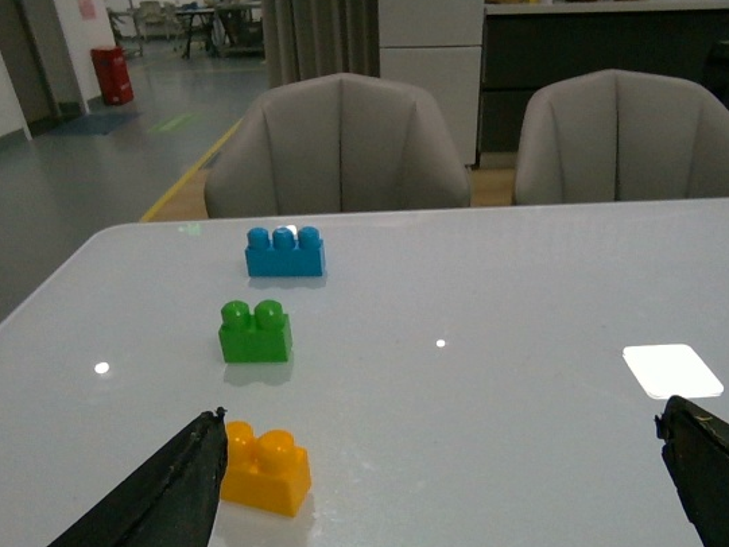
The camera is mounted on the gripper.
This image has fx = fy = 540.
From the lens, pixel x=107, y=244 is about 32.7 inches away.
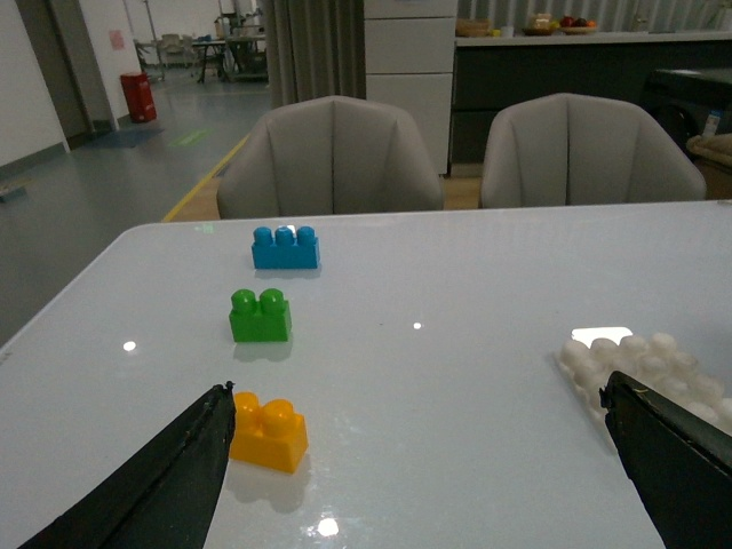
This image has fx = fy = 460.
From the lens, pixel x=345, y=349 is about 20.7 inches away.
